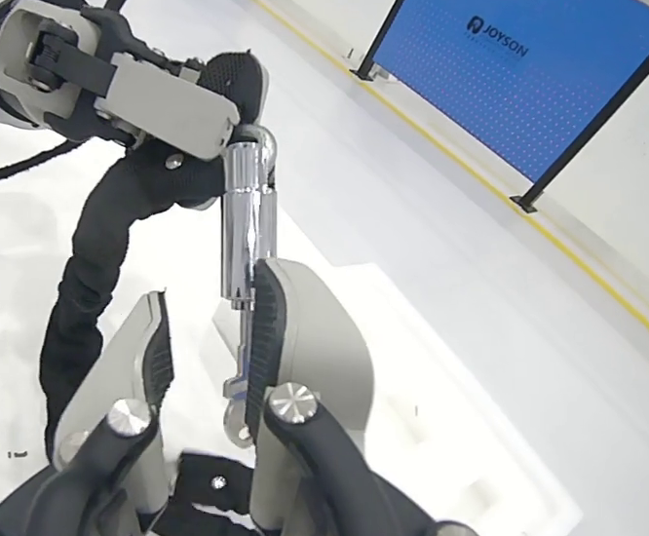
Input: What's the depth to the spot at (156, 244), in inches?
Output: 18.2in
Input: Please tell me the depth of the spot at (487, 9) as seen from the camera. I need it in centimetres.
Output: 331.9cm
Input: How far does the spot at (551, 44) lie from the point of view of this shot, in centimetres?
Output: 313.2cm
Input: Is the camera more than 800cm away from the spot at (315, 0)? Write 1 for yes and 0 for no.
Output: 0
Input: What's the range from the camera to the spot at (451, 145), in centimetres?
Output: 348.4cm
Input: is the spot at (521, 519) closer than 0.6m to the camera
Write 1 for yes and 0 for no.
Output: 1
